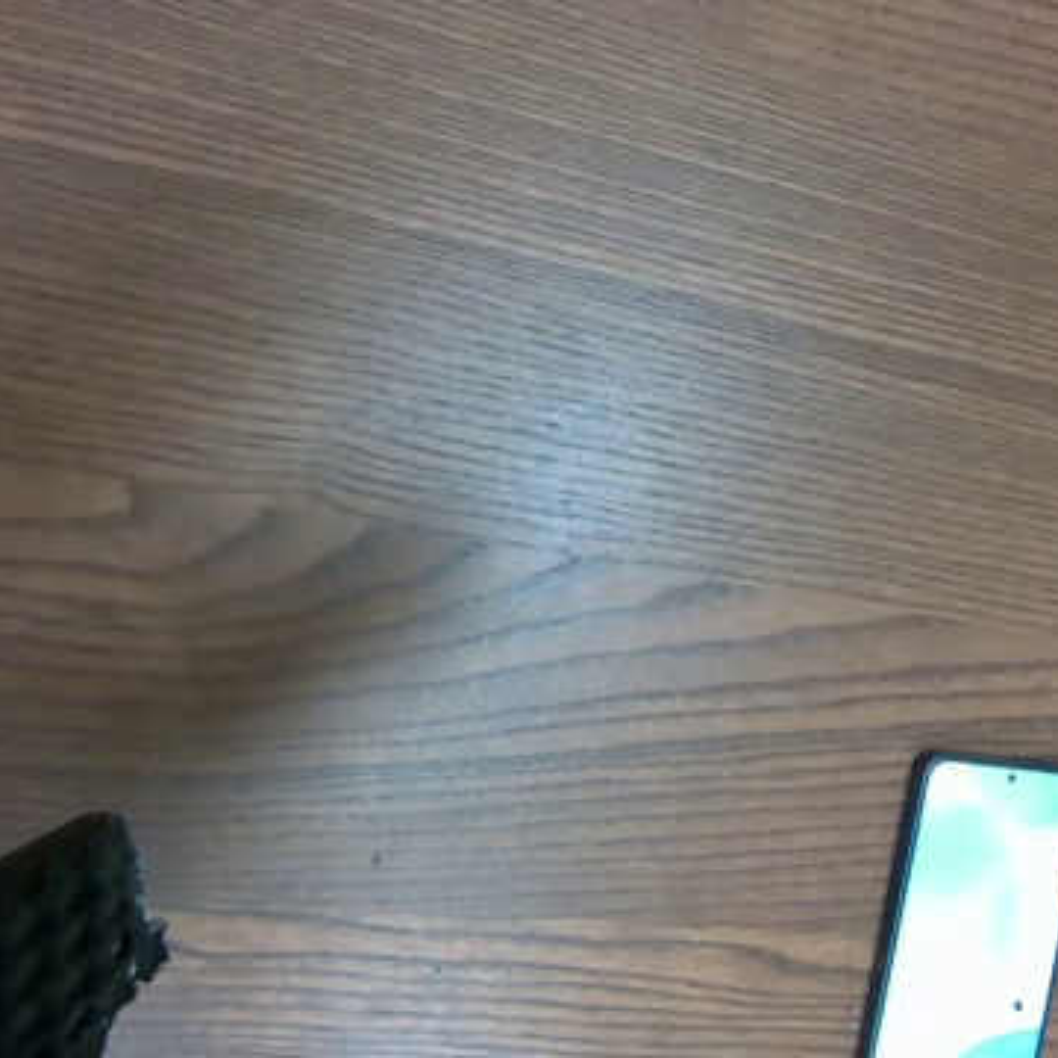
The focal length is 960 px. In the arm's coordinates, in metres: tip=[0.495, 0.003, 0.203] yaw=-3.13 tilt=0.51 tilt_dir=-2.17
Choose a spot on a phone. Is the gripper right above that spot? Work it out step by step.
Phone: pixel (994, 824)
Where the gripper would land: (398, 613)
Offset right in the image ≈ 0.216 m
Offset up in the image ≈ -0.085 m
Image right, in the arm's axes = (cos(yaw), sin(yaw)) = (cos(-3.13), sin(-3.13)) = (-1.000, -0.012)
Image up, in the arm's axes = (-sin(yaw), cos(yaw)) = (0.012, -1.000)
Move = offset right × image right + offset up × image up = 0.216 × (-1.000, -0.012) + (-0.085) × (0.012, -1.000) = (-0.217, 0.082) m
Target = tip + move = (0.495, 0.003) + (-0.217, 0.082) = (0.278, 0.085) m
Distance to move = √((-0.217)² + 0.082²) = 0.232 m
Lined up (within 0.02 m)? 0.232 ≥ 0.02, so no
